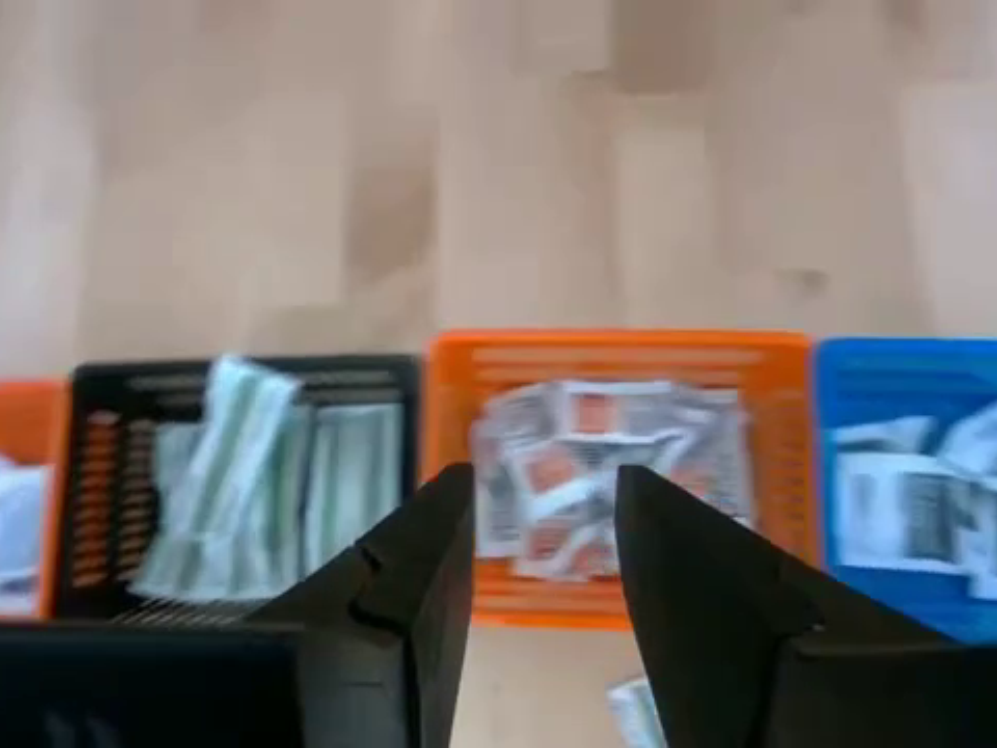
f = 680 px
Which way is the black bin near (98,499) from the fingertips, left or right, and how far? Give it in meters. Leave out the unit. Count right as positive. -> -0.173
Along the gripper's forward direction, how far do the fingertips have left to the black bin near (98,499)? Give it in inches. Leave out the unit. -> 6.1
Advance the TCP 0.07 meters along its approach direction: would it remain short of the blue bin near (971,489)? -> yes
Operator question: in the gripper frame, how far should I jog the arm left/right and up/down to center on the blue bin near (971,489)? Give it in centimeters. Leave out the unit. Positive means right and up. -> (19.7, -8.3)
